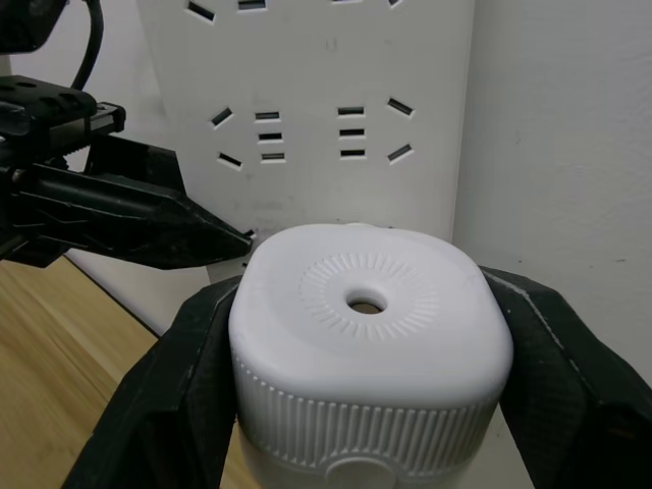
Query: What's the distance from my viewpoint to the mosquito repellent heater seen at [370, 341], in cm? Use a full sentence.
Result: The mosquito repellent heater seen at [370, 341] sits 7.1 centimeters from the camera.
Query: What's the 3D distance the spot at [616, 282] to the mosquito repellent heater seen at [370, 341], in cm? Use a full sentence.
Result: The segment joining the spot at [616, 282] and the mosquito repellent heater seen at [370, 341] has a length of 11.6 centimeters.
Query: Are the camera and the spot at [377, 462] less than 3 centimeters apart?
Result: no
